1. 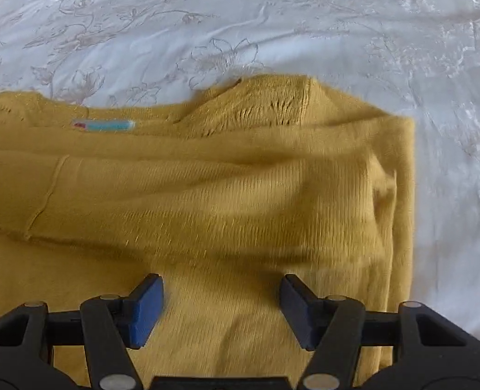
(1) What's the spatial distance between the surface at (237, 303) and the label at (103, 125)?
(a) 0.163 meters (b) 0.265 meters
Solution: (a) 0.163 meters
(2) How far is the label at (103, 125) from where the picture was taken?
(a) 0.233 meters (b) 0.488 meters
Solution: (a) 0.233 meters
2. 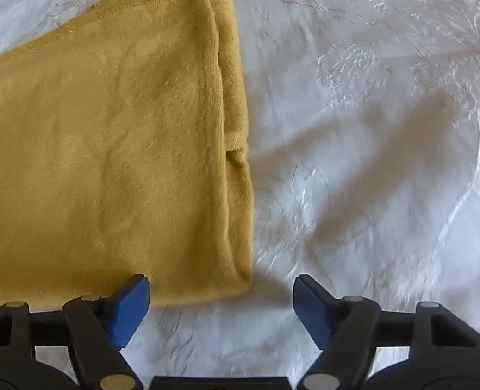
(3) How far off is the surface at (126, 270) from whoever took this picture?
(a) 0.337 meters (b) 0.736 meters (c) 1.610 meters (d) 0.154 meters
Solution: (d) 0.154 meters
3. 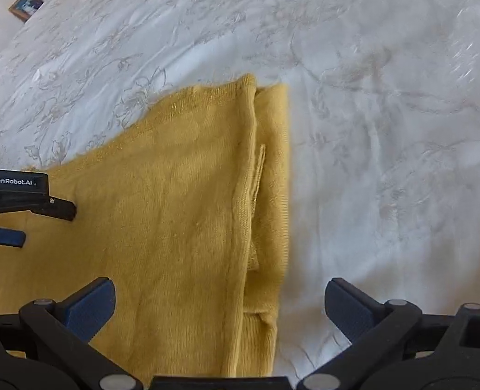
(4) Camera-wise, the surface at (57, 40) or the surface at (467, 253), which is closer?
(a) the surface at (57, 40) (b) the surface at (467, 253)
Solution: (b) the surface at (467, 253)
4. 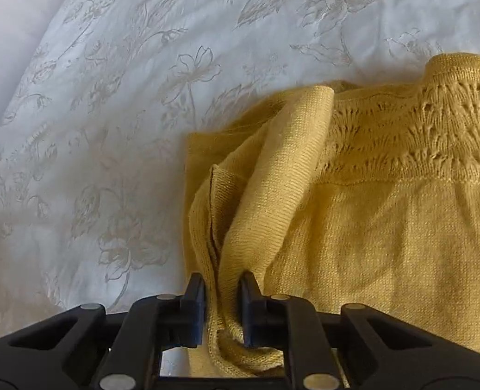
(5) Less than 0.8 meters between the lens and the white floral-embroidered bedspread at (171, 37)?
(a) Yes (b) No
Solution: (a) Yes
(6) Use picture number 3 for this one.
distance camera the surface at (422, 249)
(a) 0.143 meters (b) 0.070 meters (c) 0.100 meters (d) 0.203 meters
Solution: (a) 0.143 meters
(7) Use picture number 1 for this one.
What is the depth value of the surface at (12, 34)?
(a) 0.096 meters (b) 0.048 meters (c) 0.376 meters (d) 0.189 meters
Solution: (c) 0.376 meters
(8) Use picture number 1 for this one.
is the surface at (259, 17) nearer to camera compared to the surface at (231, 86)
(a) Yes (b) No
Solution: (b) No
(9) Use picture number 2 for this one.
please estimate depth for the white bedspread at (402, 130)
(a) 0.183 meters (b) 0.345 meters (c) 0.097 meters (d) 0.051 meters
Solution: (a) 0.183 meters
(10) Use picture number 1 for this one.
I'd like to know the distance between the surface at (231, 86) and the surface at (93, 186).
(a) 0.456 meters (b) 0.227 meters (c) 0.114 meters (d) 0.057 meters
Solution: (c) 0.114 meters
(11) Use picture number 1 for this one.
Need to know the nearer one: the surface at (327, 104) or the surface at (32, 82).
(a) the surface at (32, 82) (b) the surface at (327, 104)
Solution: (b) the surface at (327, 104)
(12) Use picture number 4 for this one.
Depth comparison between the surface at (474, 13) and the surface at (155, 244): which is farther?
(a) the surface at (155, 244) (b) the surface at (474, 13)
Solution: (a) the surface at (155, 244)
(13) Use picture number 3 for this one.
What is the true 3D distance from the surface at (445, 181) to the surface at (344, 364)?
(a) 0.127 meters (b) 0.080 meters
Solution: (a) 0.127 meters
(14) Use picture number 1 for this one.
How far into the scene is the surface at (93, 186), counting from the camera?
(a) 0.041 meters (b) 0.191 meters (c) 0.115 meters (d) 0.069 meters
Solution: (b) 0.191 meters
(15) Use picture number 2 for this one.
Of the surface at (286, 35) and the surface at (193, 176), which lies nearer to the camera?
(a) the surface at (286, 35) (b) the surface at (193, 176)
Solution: (b) the surface at (193, 176)
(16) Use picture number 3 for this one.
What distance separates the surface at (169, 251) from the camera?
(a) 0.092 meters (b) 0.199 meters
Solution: (b) 0.199 meters
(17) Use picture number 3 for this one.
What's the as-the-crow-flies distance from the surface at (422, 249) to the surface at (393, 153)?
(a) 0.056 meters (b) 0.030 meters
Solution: (a) 0.056 meters
